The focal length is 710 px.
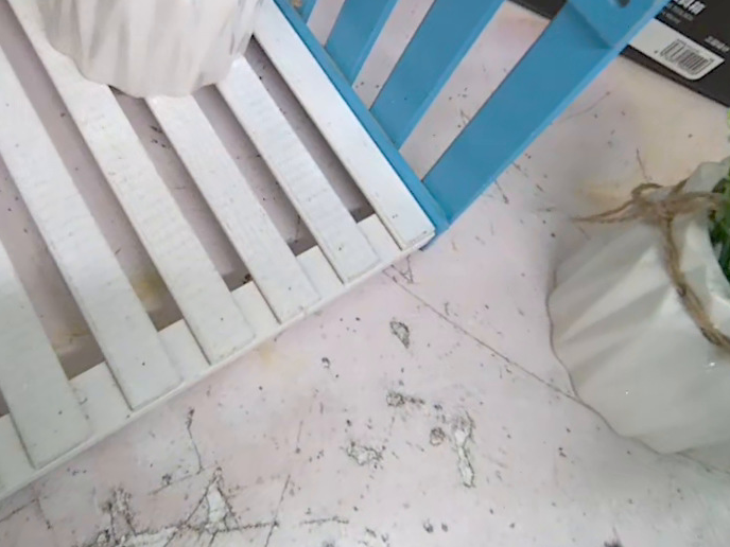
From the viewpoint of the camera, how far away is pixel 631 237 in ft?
0.968

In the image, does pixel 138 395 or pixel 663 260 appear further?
pixel 663 260

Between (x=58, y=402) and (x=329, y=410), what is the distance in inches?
3.95

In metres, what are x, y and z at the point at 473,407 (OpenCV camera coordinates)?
(0.040, 0.049, 0.301)

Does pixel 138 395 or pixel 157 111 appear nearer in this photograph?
pixel 138 395

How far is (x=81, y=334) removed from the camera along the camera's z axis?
240mm

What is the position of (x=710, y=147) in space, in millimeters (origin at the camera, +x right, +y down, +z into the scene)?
(189, -69, 431)

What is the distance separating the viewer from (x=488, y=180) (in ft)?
0.929

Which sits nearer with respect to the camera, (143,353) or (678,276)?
(143,353)

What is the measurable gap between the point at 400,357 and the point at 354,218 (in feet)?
0.183

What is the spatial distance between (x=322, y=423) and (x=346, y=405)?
1.3cm

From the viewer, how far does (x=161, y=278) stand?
0.250m

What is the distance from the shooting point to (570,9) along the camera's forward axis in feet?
0.743

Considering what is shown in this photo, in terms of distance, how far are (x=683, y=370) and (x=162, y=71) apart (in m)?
0.218

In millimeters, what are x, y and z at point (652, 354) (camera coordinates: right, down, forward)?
(103, 26, 288)

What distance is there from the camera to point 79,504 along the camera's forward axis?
0.743 feet

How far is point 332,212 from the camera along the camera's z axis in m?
0.289

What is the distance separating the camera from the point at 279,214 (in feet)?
0.956

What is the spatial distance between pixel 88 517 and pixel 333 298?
0.372 feet

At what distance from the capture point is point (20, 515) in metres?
0.218

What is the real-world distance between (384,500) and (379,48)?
0.685ft
